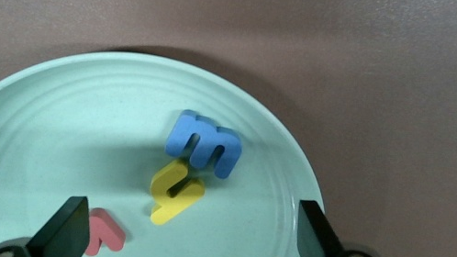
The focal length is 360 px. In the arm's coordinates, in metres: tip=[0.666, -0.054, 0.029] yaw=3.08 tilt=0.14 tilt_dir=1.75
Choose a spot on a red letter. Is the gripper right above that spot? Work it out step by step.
Red letter: pixel (106, 230)
Going straight down, the gripper lands at: (195, 191)
Gap right in the image ≈ -0.049 m
Gap up in the image ≈ -0.022 m
Image right, in the arm's axes = (cos(yaw), sin(yaw)) = (cos(3.08), sin(3.08)) = (-0.998, 0.062)
Image up, in the arm's axes = (-sin(yaw), cos(yaw)) = (-0.062, -0.998)
Move = gap right × image right + gap up × image up = -0.049 × (-0.998, 0.062) + (-0.022) × (-0.062, -0.998) = (0.050, 0.019) m
New position = tip + move = (0.666, -0.054) + (0.050, 0.019) = (0.716, -0.035) m
Distance to move = √(0.050² + 0.019²) = 0.053 m
Lined up (within 0.02 m)? 0.053 ≥ 0.02, so no
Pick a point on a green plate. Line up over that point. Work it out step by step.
Green plate: pixel (40, 134)
Going straight down, the gripper lands at: (195, 191)
Gap right in the image ≈ -0.078 m
Gap up in the image ≈ 0.032 m
Image right, in the arm's axes = (cos(yaw), sin(yaw)) = (cos(3.08), sin(3.08)) = (-0.998, 0.062)
Image up, in the arm's axes = (-sin(yaw), cos(yaw)) = (-0.062, -0.998)
Move = gap right × image right + gap up × image up = -0.078 × (-0.998, 0.062) + 0.032 × (-0.062, -0.998) = (0.076, -0.037) m
New position = tip + move = (0.666, -0.054) + (0.076, -0.037) = (0.742, -0.091) m
Distance to move = √(0.076² + (-0.037)²) = 0.085 m
Already lined up (within 0.02 m)? 0.085 ≥ 0.02, so no
